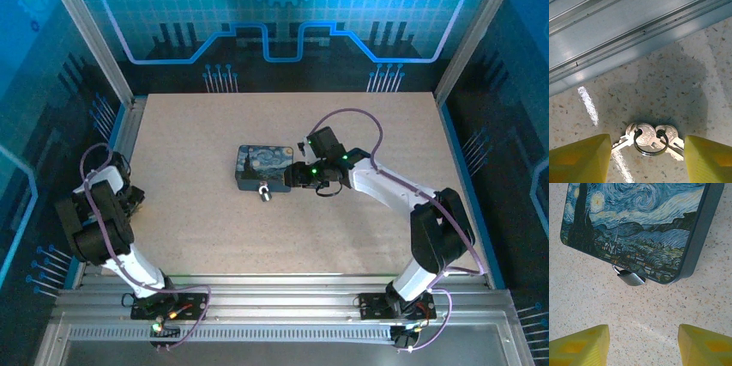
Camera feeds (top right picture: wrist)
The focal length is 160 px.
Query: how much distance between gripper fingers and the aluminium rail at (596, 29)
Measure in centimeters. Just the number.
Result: 8.1
